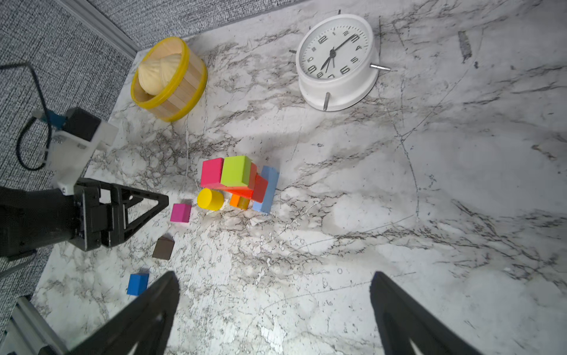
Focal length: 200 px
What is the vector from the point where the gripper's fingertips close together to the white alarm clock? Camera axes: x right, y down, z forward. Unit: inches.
3.3, -7.8, 6.8
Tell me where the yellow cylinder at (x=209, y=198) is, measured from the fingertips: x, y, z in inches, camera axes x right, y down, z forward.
-3.9, -0.4, 8.3
